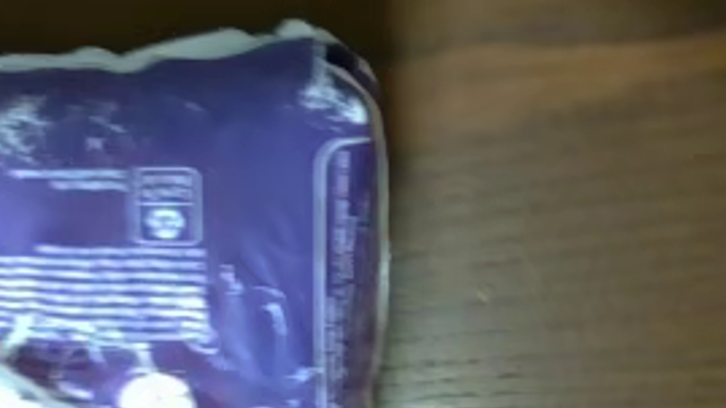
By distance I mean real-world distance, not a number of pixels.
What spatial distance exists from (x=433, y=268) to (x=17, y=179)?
0.284ft

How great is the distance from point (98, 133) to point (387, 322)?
7.9 centimetres

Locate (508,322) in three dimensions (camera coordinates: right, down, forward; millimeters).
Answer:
(28, 24, 186)

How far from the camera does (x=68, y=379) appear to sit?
0.459ft

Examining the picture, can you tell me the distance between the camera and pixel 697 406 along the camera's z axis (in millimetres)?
189

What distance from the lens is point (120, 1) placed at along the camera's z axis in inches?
6.87

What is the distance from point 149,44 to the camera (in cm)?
17.6

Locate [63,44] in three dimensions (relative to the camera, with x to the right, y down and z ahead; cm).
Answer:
(-6.2, -3.3, 17.7)

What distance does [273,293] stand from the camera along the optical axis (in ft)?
0.445

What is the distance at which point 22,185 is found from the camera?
0.443ft

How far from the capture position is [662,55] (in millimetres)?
175

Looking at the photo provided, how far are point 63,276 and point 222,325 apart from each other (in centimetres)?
2.8

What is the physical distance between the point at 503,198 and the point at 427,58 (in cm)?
3.1

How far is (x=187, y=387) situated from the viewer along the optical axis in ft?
0.456

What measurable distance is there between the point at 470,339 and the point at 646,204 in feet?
0.136

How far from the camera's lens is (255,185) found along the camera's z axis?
0.437 feet

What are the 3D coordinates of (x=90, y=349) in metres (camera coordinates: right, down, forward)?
(-0.045, 0.024, 0.139)

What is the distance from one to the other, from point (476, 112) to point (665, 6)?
1.40 inches

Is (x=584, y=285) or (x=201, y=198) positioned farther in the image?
(x=584, y=285)

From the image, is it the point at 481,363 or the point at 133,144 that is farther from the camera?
the point at 481,363

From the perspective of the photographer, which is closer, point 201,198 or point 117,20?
point 201,198
